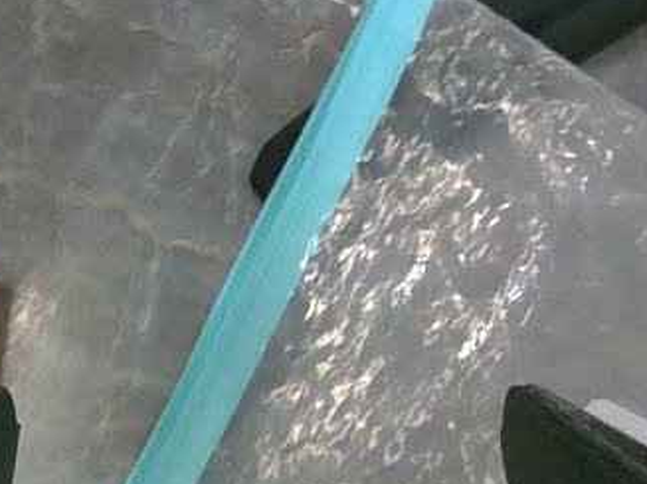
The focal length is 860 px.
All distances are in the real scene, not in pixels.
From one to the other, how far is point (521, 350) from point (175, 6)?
0.138 meters

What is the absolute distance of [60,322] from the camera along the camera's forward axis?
22.6cm

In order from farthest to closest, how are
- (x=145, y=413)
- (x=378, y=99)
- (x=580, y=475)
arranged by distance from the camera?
(x=145, y=413)
(x=378, y=99)
(x=580, y=475)

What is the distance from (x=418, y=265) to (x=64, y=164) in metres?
0.102

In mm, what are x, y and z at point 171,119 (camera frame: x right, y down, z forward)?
(-43, -34, 241)

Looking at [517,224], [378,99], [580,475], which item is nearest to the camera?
[580,475]

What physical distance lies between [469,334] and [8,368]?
0.415 feet

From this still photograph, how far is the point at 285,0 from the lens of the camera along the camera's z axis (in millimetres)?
251

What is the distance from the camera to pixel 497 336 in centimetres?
24.1

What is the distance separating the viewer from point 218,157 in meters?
0.241

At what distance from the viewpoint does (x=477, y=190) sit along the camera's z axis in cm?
24.8

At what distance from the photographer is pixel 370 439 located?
0.760ft

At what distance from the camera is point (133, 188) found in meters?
0.236

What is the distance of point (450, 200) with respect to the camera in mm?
247

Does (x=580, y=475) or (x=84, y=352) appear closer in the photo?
(x=580, y=475)

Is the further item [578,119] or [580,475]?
[578,119]

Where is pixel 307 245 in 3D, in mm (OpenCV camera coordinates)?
(-4, 1, 207)

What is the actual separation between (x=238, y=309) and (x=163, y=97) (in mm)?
69

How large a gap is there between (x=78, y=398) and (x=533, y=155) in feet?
0.476

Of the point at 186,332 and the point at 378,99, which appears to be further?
the point at 186,332

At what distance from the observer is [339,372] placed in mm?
234

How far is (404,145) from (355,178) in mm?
17

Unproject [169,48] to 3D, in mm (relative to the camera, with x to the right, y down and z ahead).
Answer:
(-44, -54, 244)
